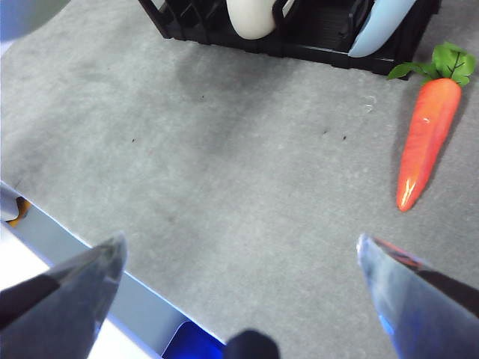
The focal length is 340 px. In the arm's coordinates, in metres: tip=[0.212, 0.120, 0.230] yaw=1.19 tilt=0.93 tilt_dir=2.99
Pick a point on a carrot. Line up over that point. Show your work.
Carrot: at (425, 142)
Going straight down, the gripper lands at: (309, 319)
Gap right in the image ≈ 0.128 m
Gap up in the image ≈ 0.150 m
Image right, in the arm's axes = (cos(yaw), sin(yaw)) = (cos(1.19), sin(1.19)) = (0.372, 0.928)
Image up, in the arm's axes = (-sin(yaw), cos(yaw)) = (-0.928, 0.372)
Move = gap right · image right + gap up · image up = 0.128 · (0.372, 0.928) + 0.150 · (-0.928, 0.372) = (-0.092, 0.175) m
Target = tip + move = (0.212, 0.120) + (-0.092, 0.175) = (0.120, 0.295) m
Length of the move = √((-0.092)² + 0.175²) = 0.198 m
Lined up before the move (within 0.02 m)? 0.198 ≥ 0.02, so no
